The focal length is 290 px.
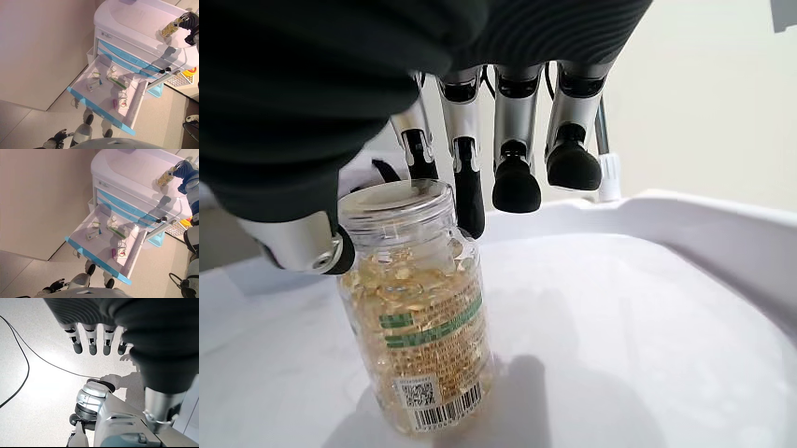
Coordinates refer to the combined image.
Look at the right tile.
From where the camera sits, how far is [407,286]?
92 mm

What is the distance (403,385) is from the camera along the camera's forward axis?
0.10 meters
